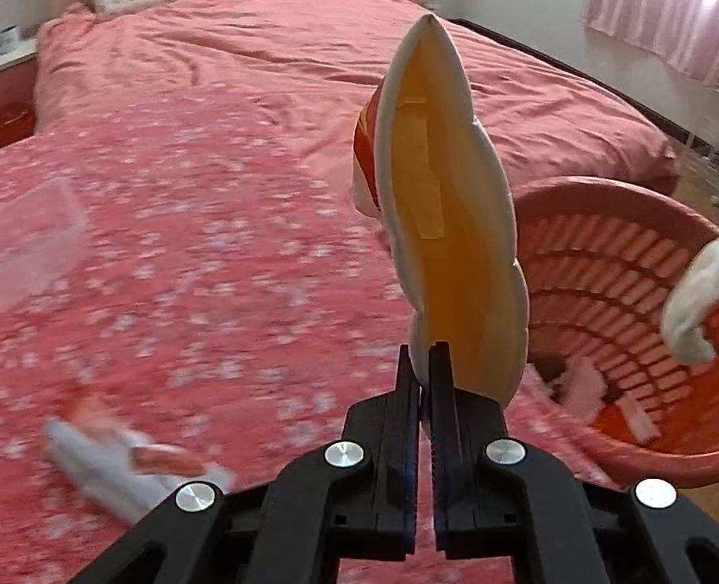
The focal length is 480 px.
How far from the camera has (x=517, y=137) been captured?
0.890 m

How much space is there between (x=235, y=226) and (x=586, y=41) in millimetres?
2654

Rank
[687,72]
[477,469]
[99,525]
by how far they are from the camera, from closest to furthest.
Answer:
[477,469], [99,525], [687,72]

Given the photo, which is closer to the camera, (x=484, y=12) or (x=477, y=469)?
(x=477, y=469)

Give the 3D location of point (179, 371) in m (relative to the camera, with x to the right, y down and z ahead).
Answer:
(-0.090, 0.041, 0.226)

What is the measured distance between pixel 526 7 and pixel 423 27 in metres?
2.991

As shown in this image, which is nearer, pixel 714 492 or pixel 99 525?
pixel 99 525

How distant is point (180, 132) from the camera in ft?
1.274

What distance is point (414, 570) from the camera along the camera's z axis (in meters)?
0.165

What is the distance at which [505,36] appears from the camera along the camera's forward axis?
2.628 metres

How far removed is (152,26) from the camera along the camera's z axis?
1438 millimetres

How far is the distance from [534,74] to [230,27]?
3.313 ft

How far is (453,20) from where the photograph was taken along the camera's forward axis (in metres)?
2.826

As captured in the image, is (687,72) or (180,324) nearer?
(180,324)

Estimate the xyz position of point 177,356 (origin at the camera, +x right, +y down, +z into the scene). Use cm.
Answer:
(-9.3, 3.4, 23.2)

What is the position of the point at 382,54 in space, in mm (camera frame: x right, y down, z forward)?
(51, -670, 1244)

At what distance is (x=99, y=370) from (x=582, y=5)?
110.33 inches

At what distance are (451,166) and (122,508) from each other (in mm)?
186

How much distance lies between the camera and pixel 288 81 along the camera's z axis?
108.6cm

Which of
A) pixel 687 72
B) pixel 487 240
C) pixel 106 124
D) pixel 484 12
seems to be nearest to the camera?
pixel 487 240

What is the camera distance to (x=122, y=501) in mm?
172

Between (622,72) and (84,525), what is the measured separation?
2746 mm

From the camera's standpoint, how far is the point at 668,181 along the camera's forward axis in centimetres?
108.1
